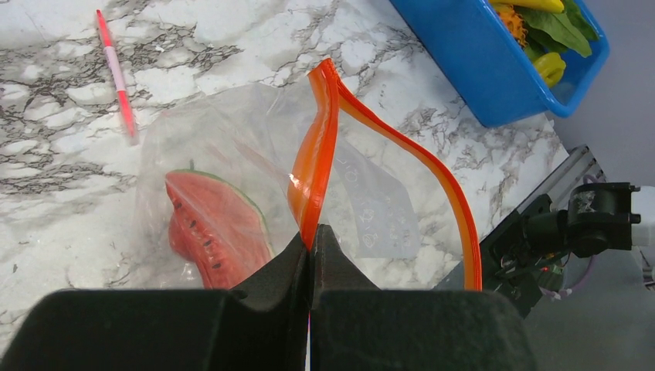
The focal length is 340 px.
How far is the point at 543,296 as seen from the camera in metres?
0.519

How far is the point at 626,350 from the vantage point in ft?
1.905

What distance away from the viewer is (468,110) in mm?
568

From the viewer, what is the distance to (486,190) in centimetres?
53.2

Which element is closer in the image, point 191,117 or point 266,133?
point 191,117

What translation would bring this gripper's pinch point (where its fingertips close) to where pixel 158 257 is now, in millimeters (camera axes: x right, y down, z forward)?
(-148, 43, 152)

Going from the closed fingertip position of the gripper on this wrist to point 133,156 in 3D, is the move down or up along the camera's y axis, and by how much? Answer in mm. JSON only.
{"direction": "up", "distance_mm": 50}

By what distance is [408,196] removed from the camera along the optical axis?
0.454 m

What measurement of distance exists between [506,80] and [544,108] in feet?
0.217

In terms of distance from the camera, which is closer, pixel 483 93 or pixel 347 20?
pixel 347 20

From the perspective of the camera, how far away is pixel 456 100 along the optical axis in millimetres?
563

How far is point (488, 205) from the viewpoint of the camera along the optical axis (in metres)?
0.525

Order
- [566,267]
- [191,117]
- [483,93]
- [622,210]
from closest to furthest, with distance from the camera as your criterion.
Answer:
1. [191,117]
2. [622,210]
3. [483,93]
4. [566,267]

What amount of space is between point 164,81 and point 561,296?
648 mm

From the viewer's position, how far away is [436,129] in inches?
20.38

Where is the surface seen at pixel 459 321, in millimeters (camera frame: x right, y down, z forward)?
(13, 13, 32)

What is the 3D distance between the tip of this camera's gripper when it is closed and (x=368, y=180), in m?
0.288

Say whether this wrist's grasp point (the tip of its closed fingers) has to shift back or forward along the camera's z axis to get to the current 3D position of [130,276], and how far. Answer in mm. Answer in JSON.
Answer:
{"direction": "forward", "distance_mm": 138}

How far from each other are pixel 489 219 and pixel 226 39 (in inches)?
17.67

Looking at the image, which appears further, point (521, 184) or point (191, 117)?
point (521, 184)

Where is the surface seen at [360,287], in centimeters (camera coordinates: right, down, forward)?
(0.7, 2.3, 7.9)

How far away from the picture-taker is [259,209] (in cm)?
32.7

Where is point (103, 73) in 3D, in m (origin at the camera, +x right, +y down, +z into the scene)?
(-0.221, -0.113, 0.322)

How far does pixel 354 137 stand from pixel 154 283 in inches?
11.12

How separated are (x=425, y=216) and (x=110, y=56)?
0.404 meters

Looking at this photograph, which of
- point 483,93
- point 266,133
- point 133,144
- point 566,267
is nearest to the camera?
point 133,144

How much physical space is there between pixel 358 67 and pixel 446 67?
0.170m
